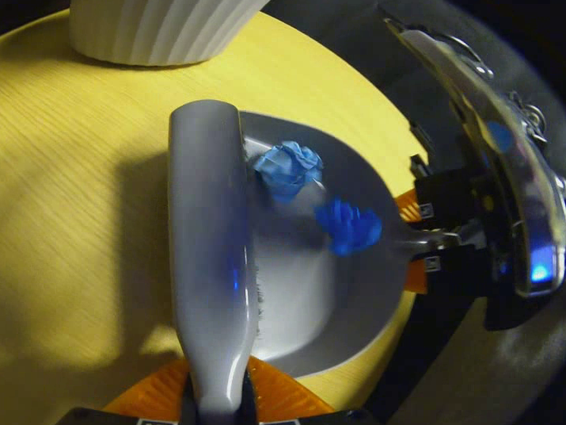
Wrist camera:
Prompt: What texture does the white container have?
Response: Slanted vertical ribs

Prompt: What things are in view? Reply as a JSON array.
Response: ["yellow wooden table", "ribbed white container", "grey dustpan", "grey brush", "crumpled blue pieces", "robot grippers"]

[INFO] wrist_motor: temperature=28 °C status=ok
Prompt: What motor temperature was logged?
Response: The logged wrist motor temperature was 28 °C.

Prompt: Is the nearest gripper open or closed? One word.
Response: Closed

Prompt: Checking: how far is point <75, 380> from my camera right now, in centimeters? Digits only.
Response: 8.6

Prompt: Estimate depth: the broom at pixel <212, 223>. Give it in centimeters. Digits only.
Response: 8.8

